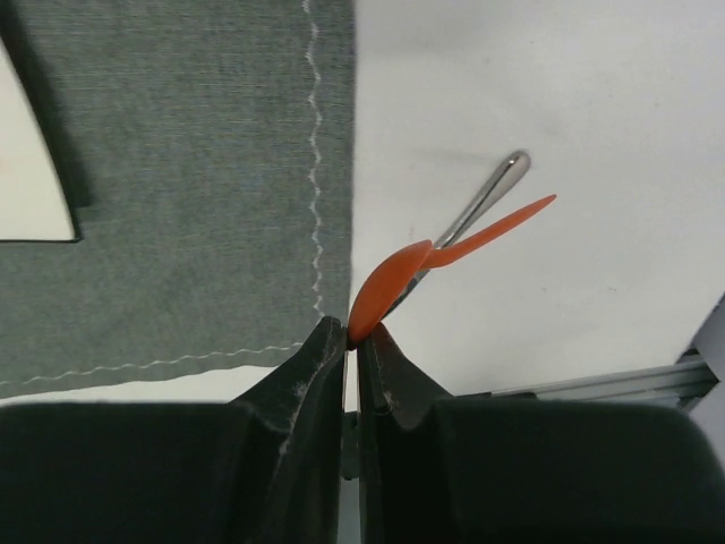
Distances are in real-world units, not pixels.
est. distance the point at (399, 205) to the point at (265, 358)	0.17 m
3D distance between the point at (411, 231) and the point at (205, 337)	0.18 m
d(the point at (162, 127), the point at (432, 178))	0.16 m
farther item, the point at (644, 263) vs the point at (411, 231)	The point at (644, 263)
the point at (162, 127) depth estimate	0.23 m
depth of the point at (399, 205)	0.29 m
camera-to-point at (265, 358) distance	0.36 m
